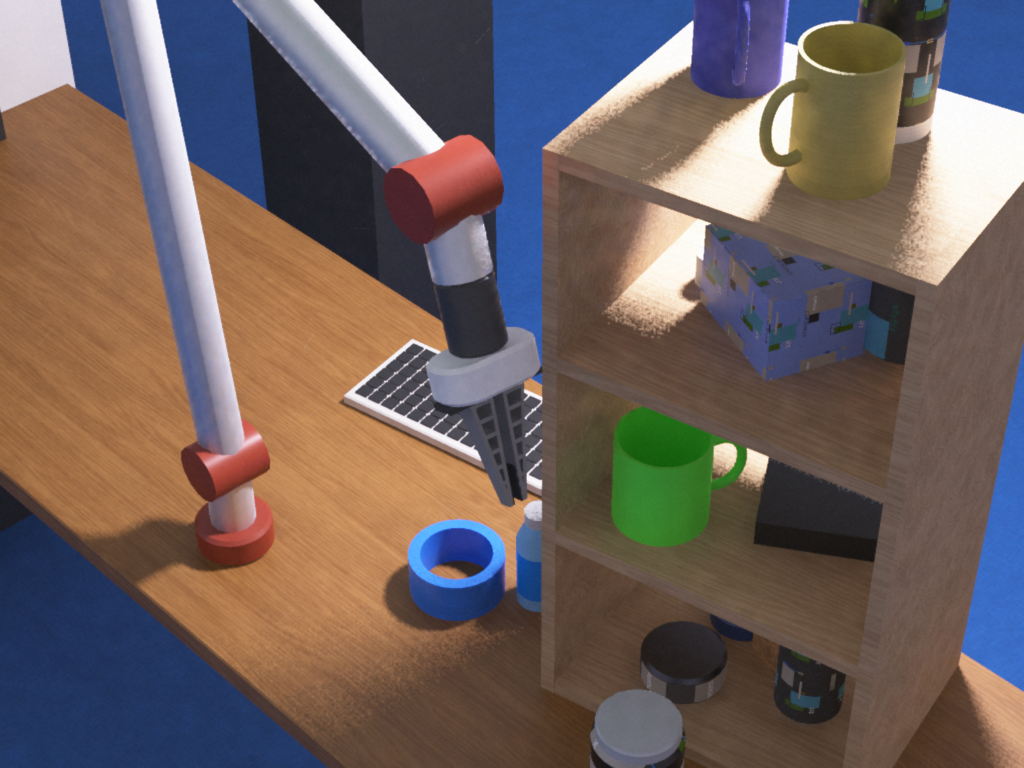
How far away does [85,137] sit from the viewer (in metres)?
2.734

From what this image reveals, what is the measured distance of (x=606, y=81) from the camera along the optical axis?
4126mm

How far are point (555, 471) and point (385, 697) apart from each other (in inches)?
13.33

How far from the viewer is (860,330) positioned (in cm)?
164.6

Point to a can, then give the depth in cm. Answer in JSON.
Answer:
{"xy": [683, 662], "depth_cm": 189.9}

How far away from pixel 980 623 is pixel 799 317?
144.4 cm

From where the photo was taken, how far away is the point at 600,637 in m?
1.973

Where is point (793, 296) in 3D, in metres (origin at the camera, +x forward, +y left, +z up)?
(1.595, -0.229, 0.071)

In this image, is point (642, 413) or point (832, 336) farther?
point (642, 413)

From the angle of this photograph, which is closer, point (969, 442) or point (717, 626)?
point (969, 442)

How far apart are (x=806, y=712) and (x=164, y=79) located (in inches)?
33.23

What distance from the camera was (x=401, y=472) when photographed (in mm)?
2190

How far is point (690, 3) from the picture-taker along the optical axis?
4.384 metres

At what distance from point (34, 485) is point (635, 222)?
2.736 feet

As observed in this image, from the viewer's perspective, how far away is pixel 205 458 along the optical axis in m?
1.993

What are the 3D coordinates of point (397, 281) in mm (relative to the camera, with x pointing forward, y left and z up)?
(3167, 185, 166)

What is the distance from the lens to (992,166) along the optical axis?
1.518m

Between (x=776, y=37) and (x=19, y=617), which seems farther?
(x=19, y=617)
